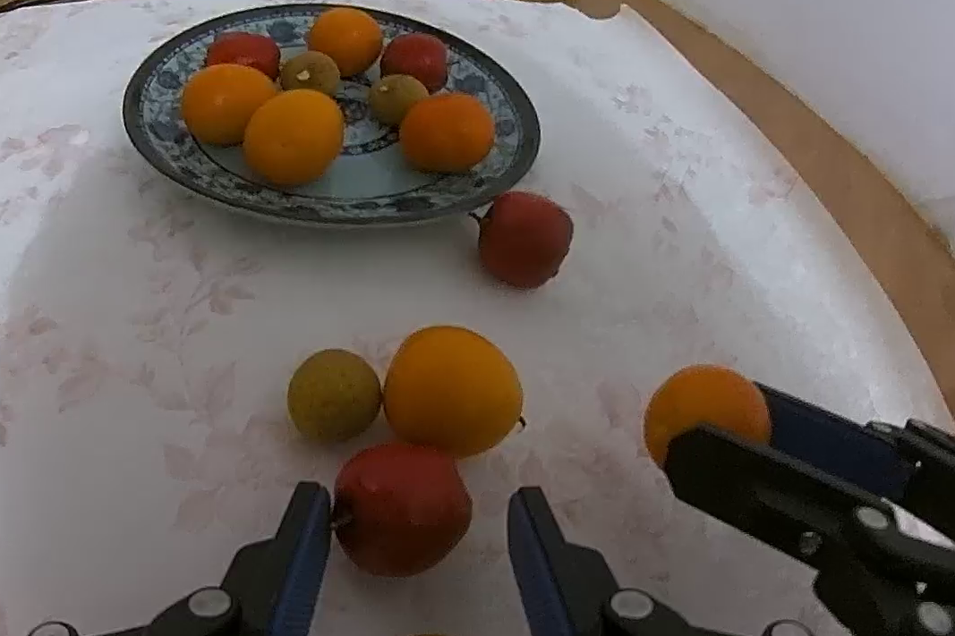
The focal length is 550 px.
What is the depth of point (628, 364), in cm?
18.3
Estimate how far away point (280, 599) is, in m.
0.080
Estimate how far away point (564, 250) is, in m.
0.175
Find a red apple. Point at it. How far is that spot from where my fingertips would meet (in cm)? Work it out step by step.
Where the fingertips would meet: at (413, 500), depth ≈ 13.1 cm
Red apple: at (400, 499), depth ≈ 11.4 cm
Ahead = object depth − fingertip depth = 11.4 − 13.1 = -1.7 cm
Right of the fingertips ≈ -0.3 cm
Down from the fingertips ≈ -0.5 cm
Distance = √(ahead² + right² + down²) = √((-1.7)² + (-0.3)² + (-0.5)²) = 1.8 cm
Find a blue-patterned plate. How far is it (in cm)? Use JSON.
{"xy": [370, 184], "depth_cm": 19.6}
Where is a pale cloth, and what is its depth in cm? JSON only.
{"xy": [7, 366], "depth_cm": 13.3}
